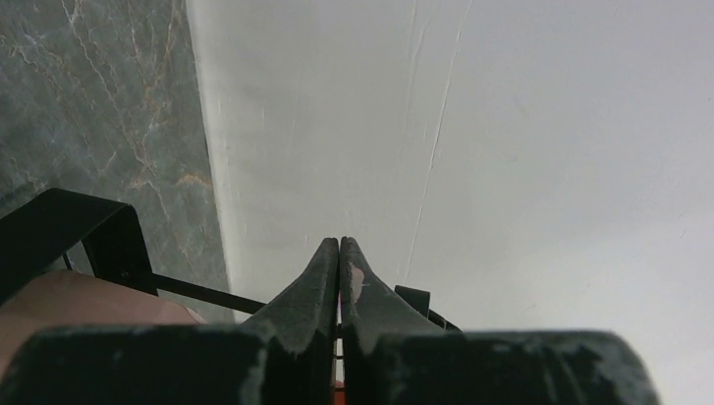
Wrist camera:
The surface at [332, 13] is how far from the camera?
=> 372 millimetres.
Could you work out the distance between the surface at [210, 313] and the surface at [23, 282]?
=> 385 millimetres.
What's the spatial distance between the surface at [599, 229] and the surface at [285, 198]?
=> 346 millimetres.
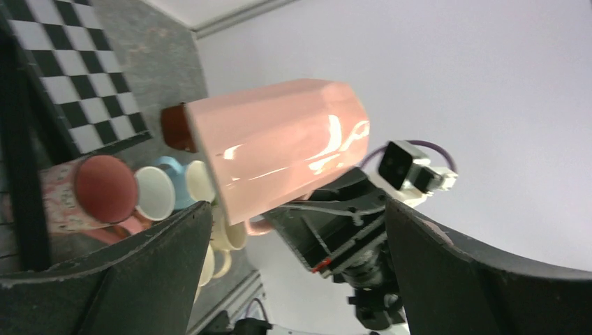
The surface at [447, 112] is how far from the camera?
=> 738 millimetres.
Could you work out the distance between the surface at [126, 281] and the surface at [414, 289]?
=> 93 millimetres.
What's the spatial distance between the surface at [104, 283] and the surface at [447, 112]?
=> 800 millimetres.
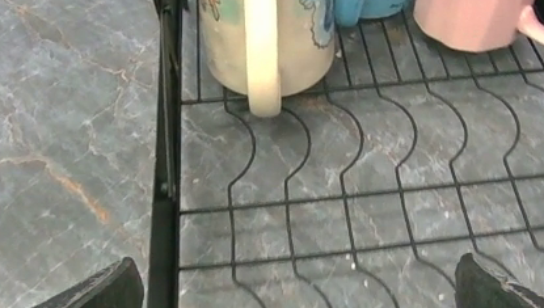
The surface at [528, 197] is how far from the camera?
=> 340 millimetres.
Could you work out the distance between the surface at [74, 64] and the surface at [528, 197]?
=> 350 millimetres.
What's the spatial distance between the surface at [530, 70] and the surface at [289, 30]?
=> 182 millimetres.
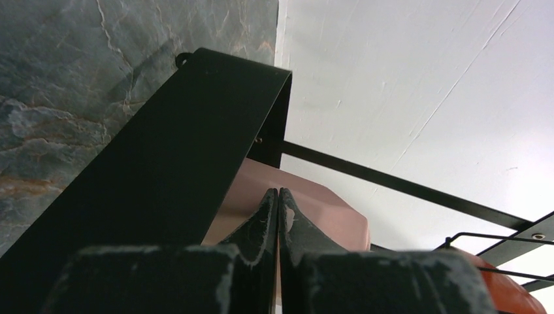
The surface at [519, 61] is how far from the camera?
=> 316 millimetres.
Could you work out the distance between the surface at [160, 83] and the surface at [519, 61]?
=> 379 millimetres.
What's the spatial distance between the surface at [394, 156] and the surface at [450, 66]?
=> 192 millimetres.
